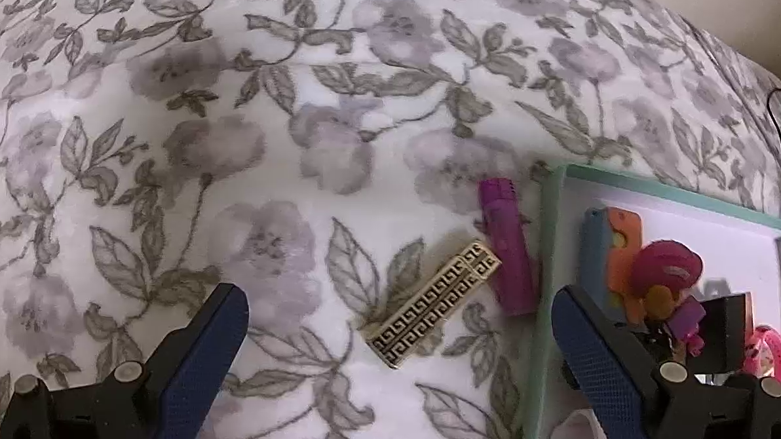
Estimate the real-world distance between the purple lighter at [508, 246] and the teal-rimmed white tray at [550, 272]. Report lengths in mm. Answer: 31
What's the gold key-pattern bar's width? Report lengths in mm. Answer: 21
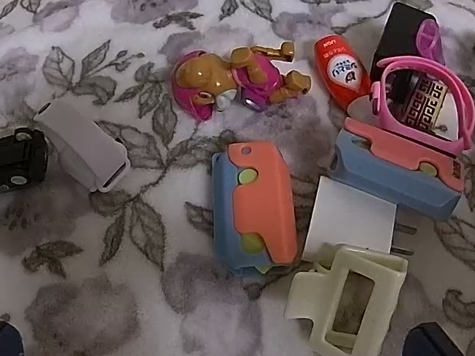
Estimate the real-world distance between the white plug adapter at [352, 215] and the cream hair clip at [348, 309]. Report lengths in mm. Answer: 45
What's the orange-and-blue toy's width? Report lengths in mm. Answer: 42
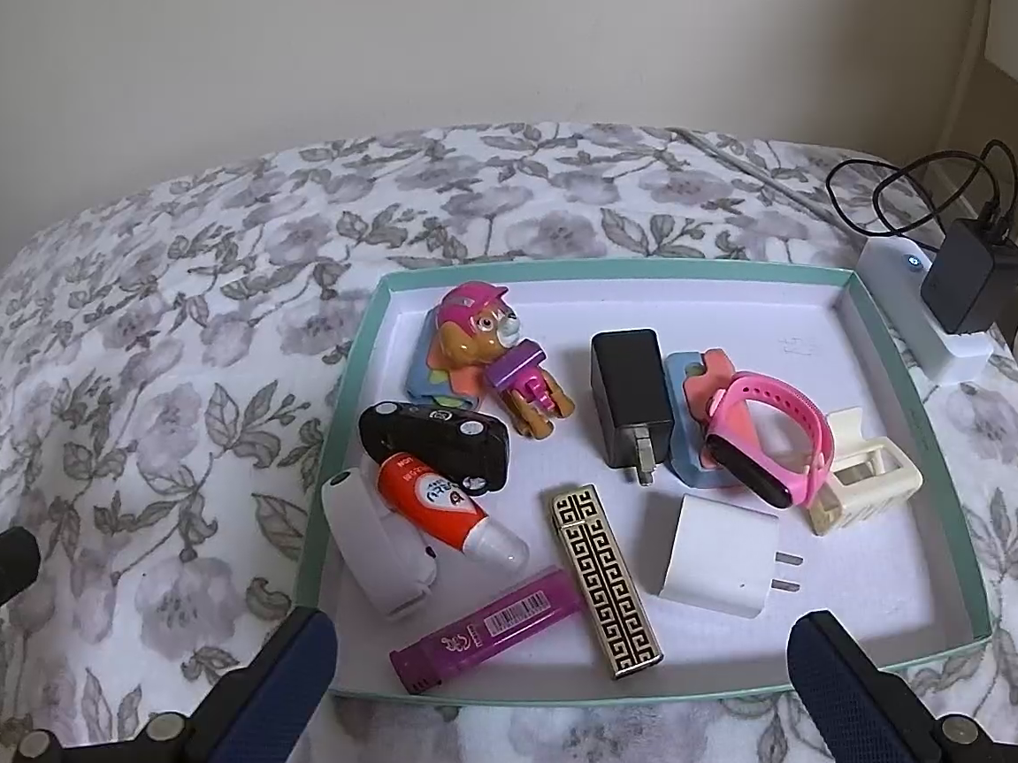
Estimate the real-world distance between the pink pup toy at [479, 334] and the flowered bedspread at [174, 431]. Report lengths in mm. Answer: 217
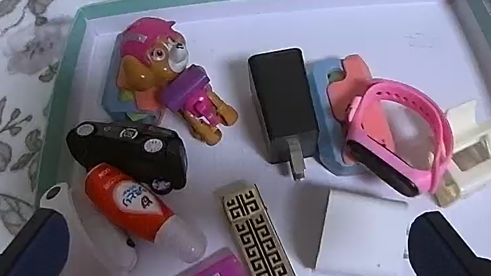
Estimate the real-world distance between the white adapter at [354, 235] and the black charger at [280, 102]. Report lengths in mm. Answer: 77
